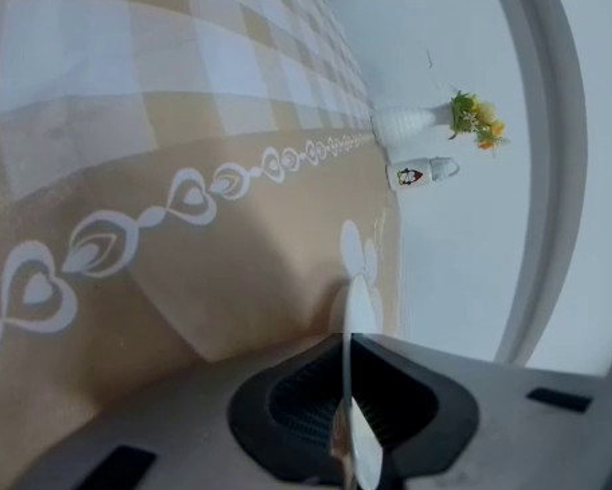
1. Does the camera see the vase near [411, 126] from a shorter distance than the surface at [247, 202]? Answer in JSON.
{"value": false}
